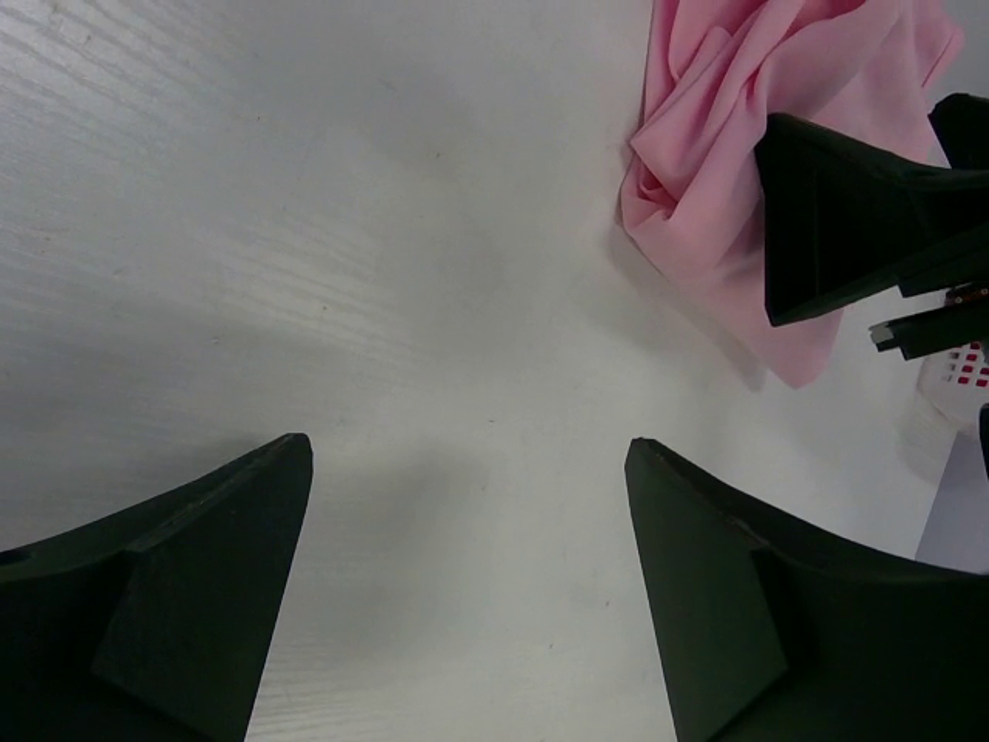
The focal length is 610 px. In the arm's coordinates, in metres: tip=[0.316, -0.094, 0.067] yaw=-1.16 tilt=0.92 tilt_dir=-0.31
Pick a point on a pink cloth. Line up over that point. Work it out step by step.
Pink cloth: pixel (850, 65)
Where the gripper would land: (362, 405)
Offset right in the picture ≈ 0.159 m
Offset up in the picture ≈ 0.111 m
Picture right, in the arm's axes = (cos(yaw), sin(yaw)) = (cos(-1.16), sin(-1.16)) = (0.399, -0.917)
Picture up, in the arm's axes = (-sin(yaw), cos(yaw)) = (0.917, 0.399)
Move = offset right · picture right + offset up · picture up = 0.159 · (0.399, -0.917) + 0.111 · (0.917, 0.399) = (0.165, -0.102) m
Target = tip + move = (0.316, -0.094) + (0.165, -0.102) = (0.481, -0.196) m
Length of the move = √(0.165² + (-0.102)²) = 0.194 m
Already lined up (within 0.02 m)? 0.194 ≥ 0.02, so no
